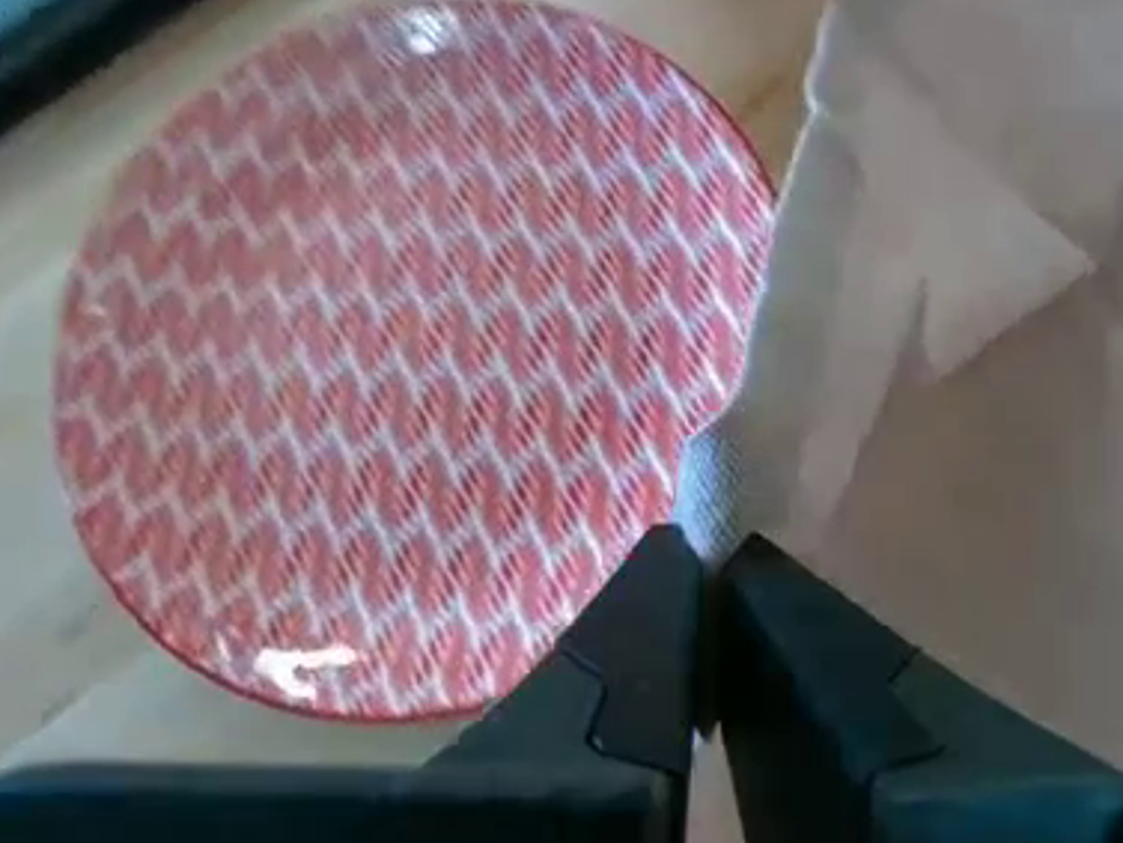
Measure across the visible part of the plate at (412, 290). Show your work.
Real size ≈ 21.5 cm
Opposite edges: (217, 681), (567, 13)
Size in the image = sqrt((567 - 217)^2 + (681 - 13)^2) = 754 px
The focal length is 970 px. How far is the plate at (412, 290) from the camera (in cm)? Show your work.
Distance = focal length * real size / size in the image = 970 * 21.5 / 754 = 27.7 cm
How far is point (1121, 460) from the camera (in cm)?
25.0
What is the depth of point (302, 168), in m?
0.306
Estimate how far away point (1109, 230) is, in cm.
26.4
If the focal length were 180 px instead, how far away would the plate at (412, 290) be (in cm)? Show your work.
Distance = focal length * real size / size in the image = 180 * 21.5 / 754 = 5.1 cm
